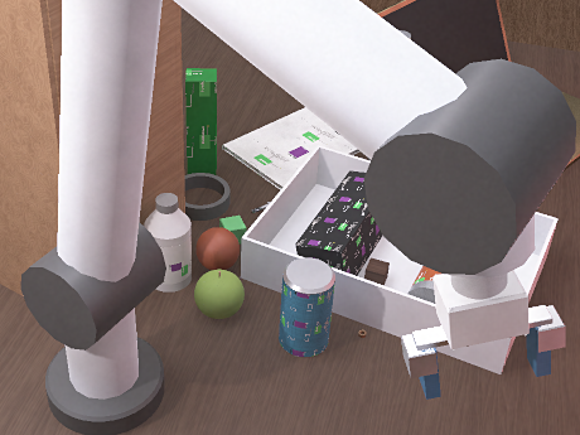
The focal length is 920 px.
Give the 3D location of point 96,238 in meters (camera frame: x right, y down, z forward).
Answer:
(-0.195, 0.022, 0.917)

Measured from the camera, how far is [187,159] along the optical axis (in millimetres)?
1472

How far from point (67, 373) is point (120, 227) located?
0.283 meters

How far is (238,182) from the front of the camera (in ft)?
4.885

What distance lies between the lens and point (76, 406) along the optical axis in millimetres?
1074

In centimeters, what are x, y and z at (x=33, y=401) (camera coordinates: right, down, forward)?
(-31.5, 22.6, 112.0)

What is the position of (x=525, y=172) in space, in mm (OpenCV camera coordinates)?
(151, -29, 592)

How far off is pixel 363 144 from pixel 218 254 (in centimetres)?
66.0

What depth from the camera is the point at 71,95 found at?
2.641 feet

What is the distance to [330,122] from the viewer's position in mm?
657

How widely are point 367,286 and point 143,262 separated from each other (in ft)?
1.111

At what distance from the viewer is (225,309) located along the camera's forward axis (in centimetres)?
121.2

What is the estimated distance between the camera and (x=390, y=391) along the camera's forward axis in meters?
1.164

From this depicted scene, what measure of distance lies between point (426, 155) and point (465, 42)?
1.159 m

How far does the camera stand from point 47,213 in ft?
3.671

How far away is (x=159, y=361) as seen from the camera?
1.135 metres
